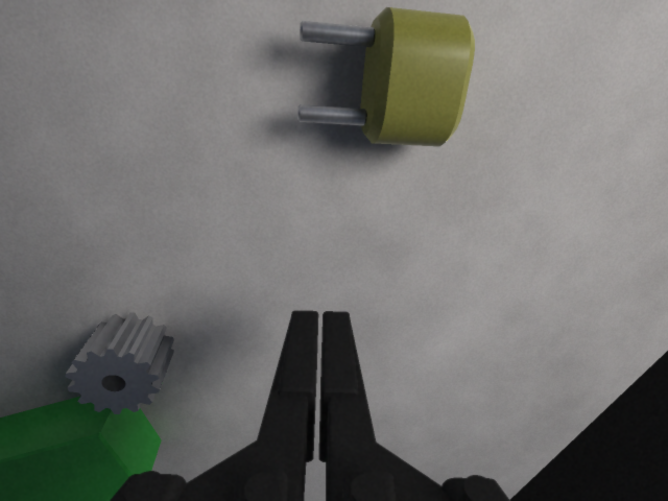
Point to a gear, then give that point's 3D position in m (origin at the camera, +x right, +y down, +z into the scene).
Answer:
(123,357), at (-0.065, 0.033, 0.114)

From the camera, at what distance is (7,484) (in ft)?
0.411

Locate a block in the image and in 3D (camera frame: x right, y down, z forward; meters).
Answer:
(72,452), at (-0.087, 0.067, 0.123)

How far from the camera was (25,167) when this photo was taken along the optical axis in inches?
4.14

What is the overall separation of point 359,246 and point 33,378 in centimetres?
12.8

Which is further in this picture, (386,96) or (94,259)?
(94,259)

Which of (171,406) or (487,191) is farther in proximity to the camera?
(171,406)

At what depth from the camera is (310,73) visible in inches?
4.12

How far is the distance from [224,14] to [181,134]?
3.4cm

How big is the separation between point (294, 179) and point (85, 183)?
0.202ft

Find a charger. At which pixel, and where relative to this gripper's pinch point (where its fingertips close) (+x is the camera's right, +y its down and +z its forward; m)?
(402, 75), offset (0.020, -0.066, -0.012)

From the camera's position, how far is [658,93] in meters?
0.121

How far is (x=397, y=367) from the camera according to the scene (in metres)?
0.157

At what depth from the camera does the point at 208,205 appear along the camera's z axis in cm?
11.7

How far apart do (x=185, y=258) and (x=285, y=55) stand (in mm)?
70

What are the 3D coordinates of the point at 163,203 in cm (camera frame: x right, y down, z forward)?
(-5.3, -1.5, 11.5)

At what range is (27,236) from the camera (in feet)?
0.372

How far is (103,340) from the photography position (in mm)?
117

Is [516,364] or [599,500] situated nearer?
[516,364]

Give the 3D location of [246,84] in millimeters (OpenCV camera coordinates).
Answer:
(-24, -47, 104)
